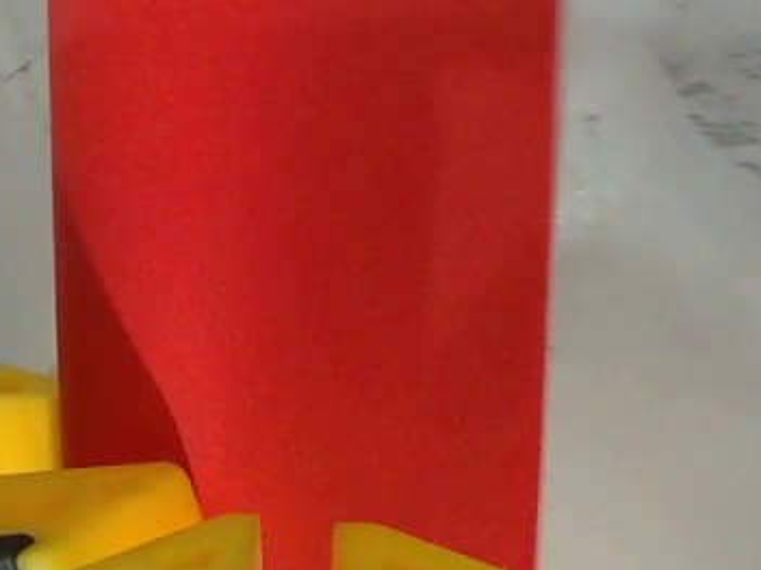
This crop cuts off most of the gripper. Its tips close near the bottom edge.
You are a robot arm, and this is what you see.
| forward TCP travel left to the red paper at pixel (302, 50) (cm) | 5.9 |
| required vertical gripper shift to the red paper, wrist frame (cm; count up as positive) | +4.3 |
